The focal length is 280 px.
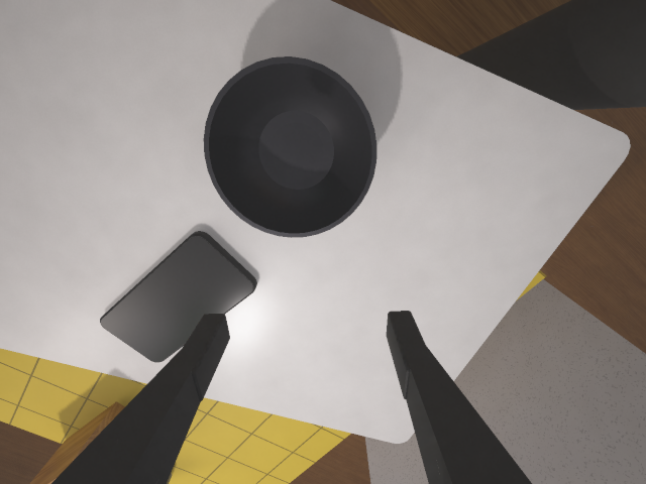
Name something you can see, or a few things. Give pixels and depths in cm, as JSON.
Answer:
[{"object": "bowl", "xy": [290, 146], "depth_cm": 19.6}, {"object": "phone", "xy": [179, 297], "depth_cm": 24.3}]

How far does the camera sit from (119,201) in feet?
0.71

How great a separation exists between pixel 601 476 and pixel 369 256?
1.323ft

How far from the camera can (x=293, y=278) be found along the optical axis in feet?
0.80

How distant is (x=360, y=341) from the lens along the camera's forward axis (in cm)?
27.2

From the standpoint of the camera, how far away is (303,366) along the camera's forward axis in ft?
0.94

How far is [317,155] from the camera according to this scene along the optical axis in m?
0.20

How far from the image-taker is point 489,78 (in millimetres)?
181

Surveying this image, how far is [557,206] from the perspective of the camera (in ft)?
0.71

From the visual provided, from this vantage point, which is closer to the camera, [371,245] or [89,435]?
[371,245]

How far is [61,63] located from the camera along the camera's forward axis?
0.18 metres

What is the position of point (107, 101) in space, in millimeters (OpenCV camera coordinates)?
(-147, -96, 189)

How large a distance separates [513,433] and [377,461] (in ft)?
1.00

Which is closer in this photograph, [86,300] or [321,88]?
[321,88]

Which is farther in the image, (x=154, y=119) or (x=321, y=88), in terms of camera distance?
(x=154, y=119)

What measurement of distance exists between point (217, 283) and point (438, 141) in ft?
0.68

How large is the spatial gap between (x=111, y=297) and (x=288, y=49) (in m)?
0.26

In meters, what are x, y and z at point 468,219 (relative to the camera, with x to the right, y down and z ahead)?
(0.116, -0.018, 0.220)
